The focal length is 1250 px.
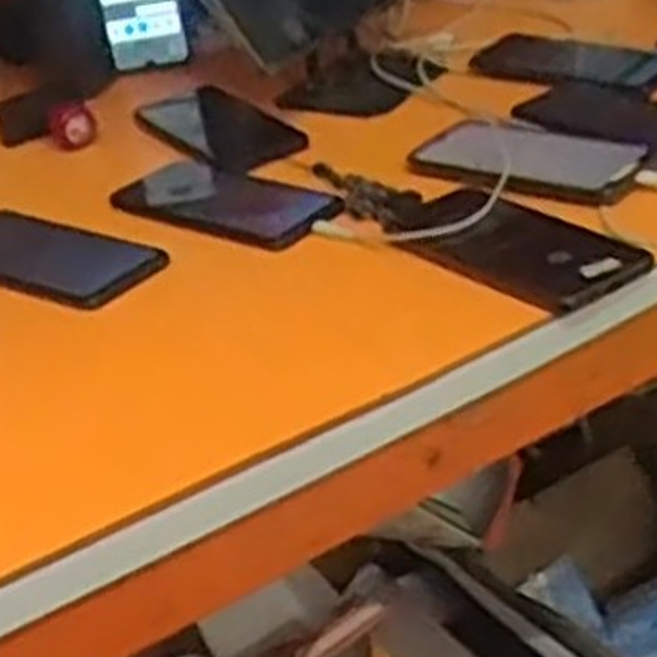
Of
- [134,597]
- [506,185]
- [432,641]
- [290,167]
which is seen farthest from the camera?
[432,641]

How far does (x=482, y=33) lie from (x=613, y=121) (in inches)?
10.79

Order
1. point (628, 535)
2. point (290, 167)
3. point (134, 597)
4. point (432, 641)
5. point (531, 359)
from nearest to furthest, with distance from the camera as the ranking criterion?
1. point (134, 597)
2. point (531, 359)
3. point (290, 167)
4. point (432, 641)
5. point (628, 535)

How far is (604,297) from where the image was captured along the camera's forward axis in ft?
2.32

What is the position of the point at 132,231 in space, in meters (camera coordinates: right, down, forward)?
(-0.131, -0.065, 0.859)

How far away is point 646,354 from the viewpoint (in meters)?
0.75

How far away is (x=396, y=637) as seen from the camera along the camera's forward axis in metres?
1.11

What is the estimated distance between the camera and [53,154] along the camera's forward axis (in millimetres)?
1037

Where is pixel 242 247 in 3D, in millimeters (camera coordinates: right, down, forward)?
(-55, -52, 816)

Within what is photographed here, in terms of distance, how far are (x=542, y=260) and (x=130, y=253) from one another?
277mm

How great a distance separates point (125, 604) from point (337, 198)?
0.37 meters

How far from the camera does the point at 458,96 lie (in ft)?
3.39

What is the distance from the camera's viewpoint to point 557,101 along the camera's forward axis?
965 mm

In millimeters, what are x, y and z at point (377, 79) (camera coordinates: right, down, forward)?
(44, -216, 1100)

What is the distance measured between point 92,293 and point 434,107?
326 millimetres

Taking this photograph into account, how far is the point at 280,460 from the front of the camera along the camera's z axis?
2.065 feet

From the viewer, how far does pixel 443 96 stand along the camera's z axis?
40.84 inches

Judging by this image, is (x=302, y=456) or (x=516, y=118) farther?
(x=516, y=118)

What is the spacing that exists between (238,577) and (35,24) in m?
0.69

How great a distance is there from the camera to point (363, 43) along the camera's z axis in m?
1.13

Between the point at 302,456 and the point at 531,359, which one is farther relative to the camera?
the point at 531,359

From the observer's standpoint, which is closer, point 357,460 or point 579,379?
point 357,460

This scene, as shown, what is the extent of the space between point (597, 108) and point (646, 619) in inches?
23.21
